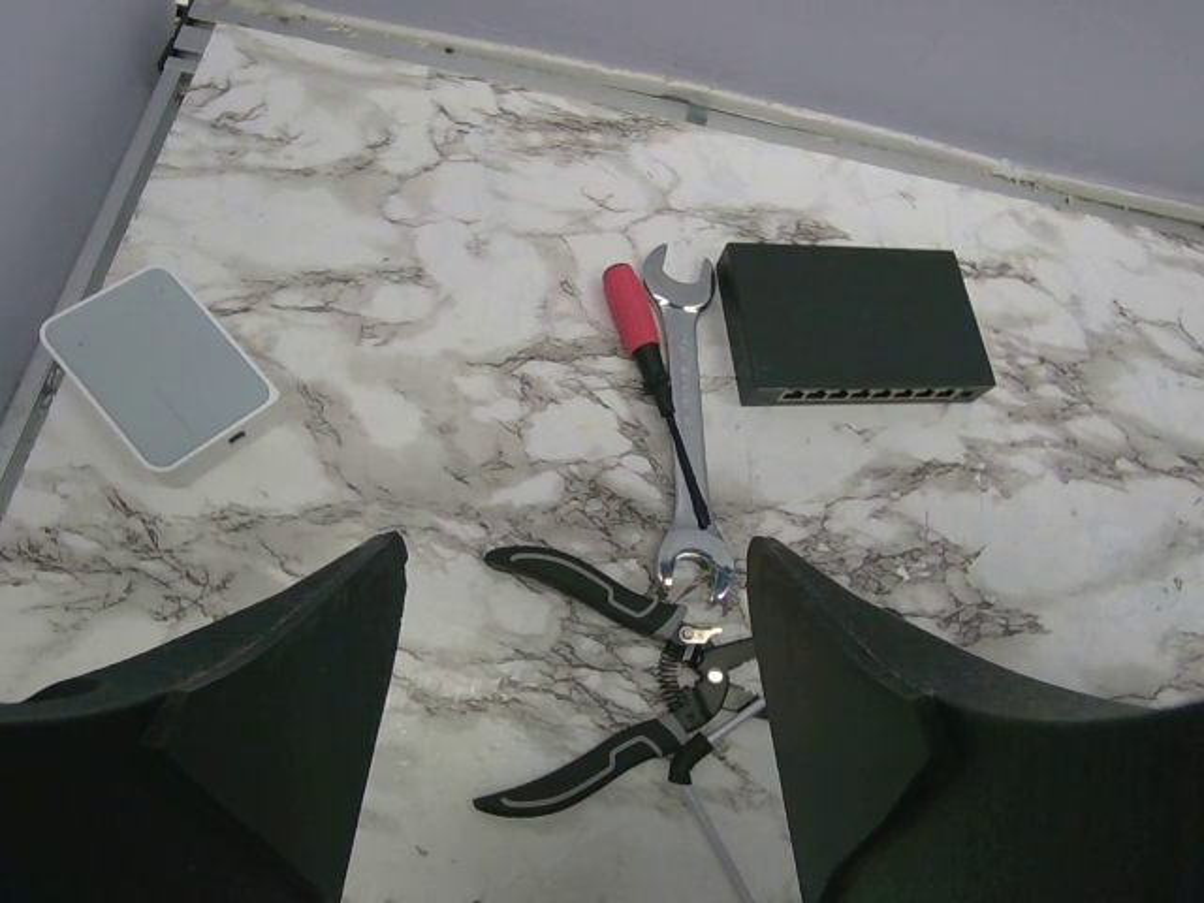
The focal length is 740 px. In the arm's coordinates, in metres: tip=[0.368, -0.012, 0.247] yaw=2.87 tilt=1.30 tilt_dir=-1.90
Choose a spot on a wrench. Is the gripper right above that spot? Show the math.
Wrench: at (680, 300)
Where the gripper would land: (504, 691)
Error right in the image ≈ 0.093 m
Error up in the image ≈ 0.229 m
Image right, in the arm's axes = (cos(yaw), sin(yaw)) = (cos(2.87), sin(2.87)) = (-0.963, 0.268)
Image up, in the arm's axes = (-sin(yaw), cos(yaw)) = (-0.268, -0.963)
Move = error right × image right + error up × image up = 0.093 × (-0.963, 0.268) + 0.229 × (-0.268, -0.963) = (-0.151, -0.196) m
Target = tip + move = (0.368, -0.012) + (-0.151, -0.196) = (0.217, -0.208) m
Length of the move = √((-0.151)² + (-0.196)²) = 0.247 m
Lined up (within 0.02 m)? 0.247 ≥ 0.02, so no
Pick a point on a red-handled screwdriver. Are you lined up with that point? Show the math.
Red-handled screwdriver: at (629, 301)
Where the gripper would land: (504, 691)
Error right in the image ≈ 0.060 m
Error up in the image ≈ 0.218 m
Image right, in the arm's axes = (cos(yaw), sin(yaw)) = (cos(2.87), sin(2.87)) = (-0.963, 0.268)
Image up, in the arm's axes = (-sin(yaw), cos(yaw)) = (-0.268, -0.963)
Move = error right × image right + error up × image up = 0.060 × (-0.963, 0.268) + 0.218 × (-0.268, -0.963) = (-0.116, -0.194) m
Target = tip + move = (0.368, -0.012) + (-0.116, -0.194) = (0.252, -0.206) m
Length of the move = √((-0.116)² + (-0.194)²) = 0.226 m
Lined up (within 0.02 m)? 0.226 ≥ 0.02, so no
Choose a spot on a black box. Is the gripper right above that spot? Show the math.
Black box: at (830, 324)
Where the gripper would land: (504, 691)
Error right in the image ≈ 0.181 m
Error up in the image ≈ 0.210 m
Image right, in the arm's axes = (cos(yaw), sin(yaw)) = (cos(2.87), sin(2.87)) = (-0.963, 0.268)
Image up, in the arm's axes = (-sin(yaw), cos(yaw)) = (-0.268, -0.963)
Move = error right × image right + error up × image up = 0.181 × (-0.963, 0.268) + 0.210 × (-0.268, -0.963) = (-0.231, -0.154) m
Target = tip + move = (0.368, -0.012) + (-0.231, -0.154) = (0.137, -0.166) m
Length of the move = √((-0.231)² + (-0.154)²) = 0.278 m
Lined up (within 0.02 m)? 0.278 ≥ 0.02, so no
